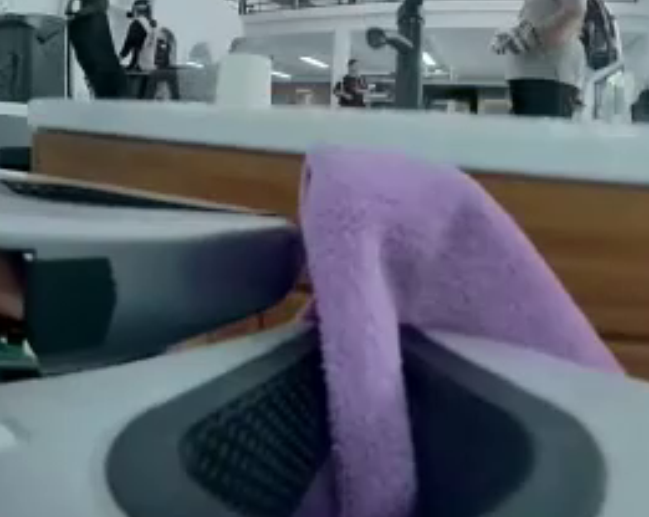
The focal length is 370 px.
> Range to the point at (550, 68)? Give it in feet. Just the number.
4.8
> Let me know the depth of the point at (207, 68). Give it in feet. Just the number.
3.9
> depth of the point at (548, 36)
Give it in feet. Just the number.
4.5
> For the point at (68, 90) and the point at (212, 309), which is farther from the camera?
point at (68, 90)
